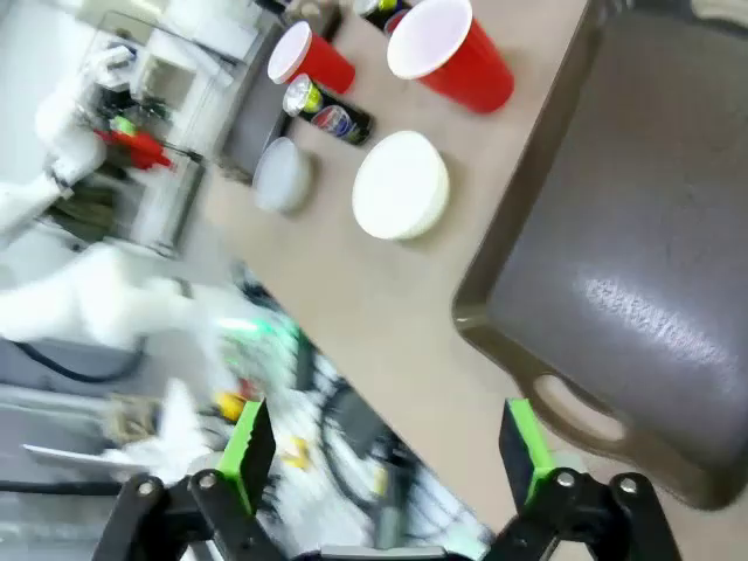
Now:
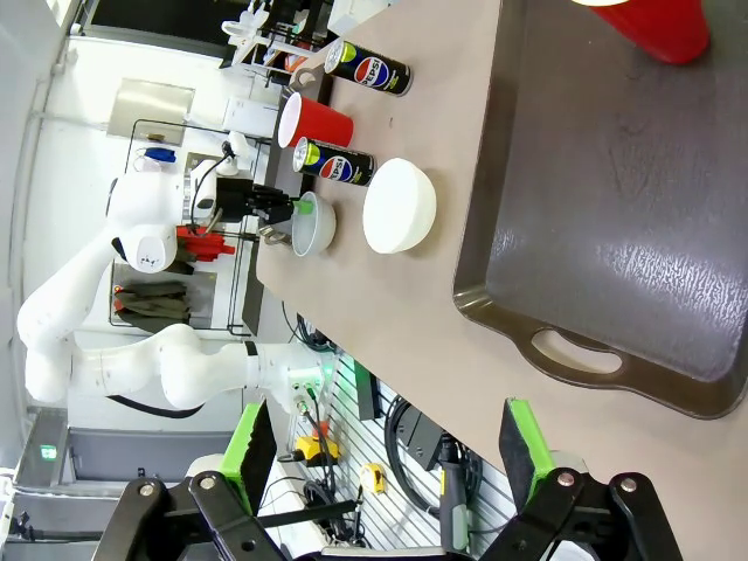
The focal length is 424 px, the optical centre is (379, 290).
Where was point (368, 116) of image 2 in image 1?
[377, 70]
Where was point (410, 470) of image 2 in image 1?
[338, 454]
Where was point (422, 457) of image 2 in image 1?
[356, 446]
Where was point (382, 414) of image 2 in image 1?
[315, 388]
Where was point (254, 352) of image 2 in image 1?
[188, 293]
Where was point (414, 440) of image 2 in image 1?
[352, 426]
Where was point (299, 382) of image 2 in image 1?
[229, 333]
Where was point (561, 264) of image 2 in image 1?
[584, 311]
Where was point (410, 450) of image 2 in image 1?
[345, 435]
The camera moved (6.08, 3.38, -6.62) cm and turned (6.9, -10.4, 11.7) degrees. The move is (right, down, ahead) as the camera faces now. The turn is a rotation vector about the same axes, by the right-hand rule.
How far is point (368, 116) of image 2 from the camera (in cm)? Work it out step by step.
Same point in image 1: (377, 70)
Lens distortion: too large to triangulate
Depth by eye ≈ 65.1 cm
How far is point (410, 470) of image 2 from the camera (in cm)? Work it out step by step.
Same point in image 1: (338, 454)
Lens distortion: too large to triangulate
Depth by eye ≈ 72.3 cm
